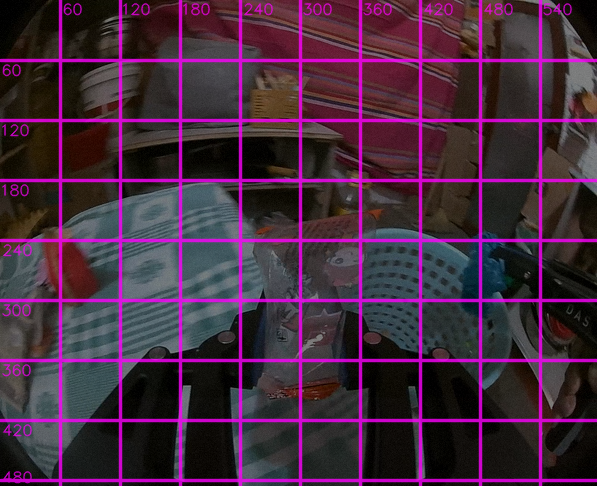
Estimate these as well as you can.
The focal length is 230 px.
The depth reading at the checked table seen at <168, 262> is 256 mm.
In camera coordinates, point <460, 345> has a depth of 256 mm.
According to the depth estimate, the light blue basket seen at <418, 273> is 338 mm from the camera.
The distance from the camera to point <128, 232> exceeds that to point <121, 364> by 158 mm.
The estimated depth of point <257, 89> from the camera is 605 mm.
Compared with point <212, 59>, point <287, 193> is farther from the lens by 583 mm.
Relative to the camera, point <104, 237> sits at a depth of 281 mm.
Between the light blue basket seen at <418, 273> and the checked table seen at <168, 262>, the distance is 369 mm.
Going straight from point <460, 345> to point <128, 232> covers 548 mm.
